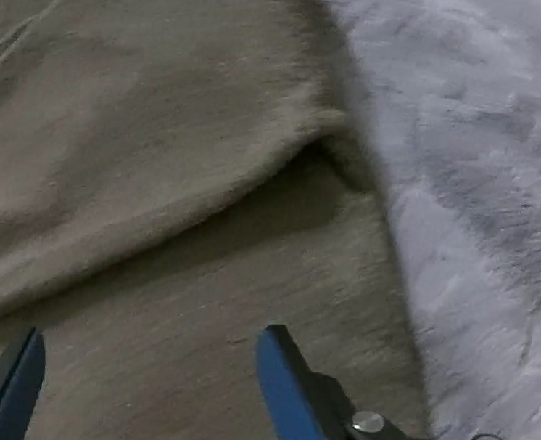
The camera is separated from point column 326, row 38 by 158mm.
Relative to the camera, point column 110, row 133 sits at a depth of 181mm.
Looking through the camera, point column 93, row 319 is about 174mm away.
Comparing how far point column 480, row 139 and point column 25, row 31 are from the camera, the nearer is point column 480, row 139.
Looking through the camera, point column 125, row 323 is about 170mm away.
